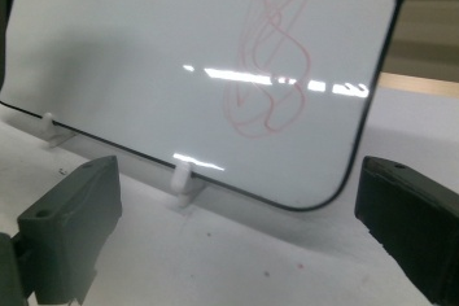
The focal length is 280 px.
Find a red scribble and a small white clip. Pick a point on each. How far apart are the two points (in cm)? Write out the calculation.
Red scribble: pixel (263, 106), depth ≈ 18.9 cm
Small white clip: pixel (187, 186), depth ≈ 20.6 cm
Difference in the image plane ≈ 7.6 cm
Depth difference = 20.6 - 18.9 = 1.7 cm
Total distance = √(difference in the image plane² + depth difference²) = √(7.6² + 1.7²) = 7.8 cm
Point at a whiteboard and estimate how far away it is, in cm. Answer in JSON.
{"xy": [219, 82], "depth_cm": 20.4}
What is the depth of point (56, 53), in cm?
28.6
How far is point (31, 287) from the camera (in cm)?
6.3
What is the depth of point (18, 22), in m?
0.323
